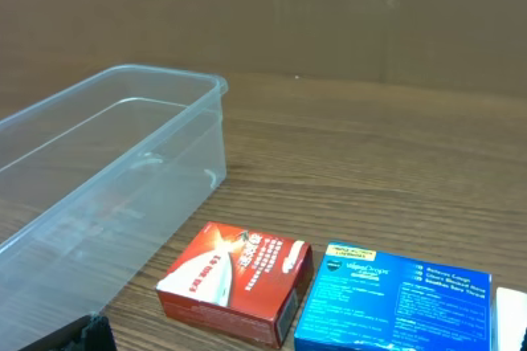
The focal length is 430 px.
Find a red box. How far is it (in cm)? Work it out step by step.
Location: (231, 289)
Opposite edges: (220, 330), (248, 231)
Size in pixels = √((248 - 220)² + (330 - 231)²) = 103 px
Real size ≈ 7.2 cm
Depth = focal length · real size / size in pixels = 430 · 7.2 / 103 = 30.1 cm
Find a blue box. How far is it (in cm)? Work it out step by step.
Location: (396, 321)
Opposite edges: (310, 295), (492, 343)
Size in pixels = √((492 - 310)² + (343 - 295)²) = 188 px
Real size ≈ 11.1 cm
Depth = focal length · real size / size in pixels = 430 · 11.1 / 188 = 25.4 cm
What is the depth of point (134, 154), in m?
0.282
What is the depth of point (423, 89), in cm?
59.7
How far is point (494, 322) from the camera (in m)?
0.252
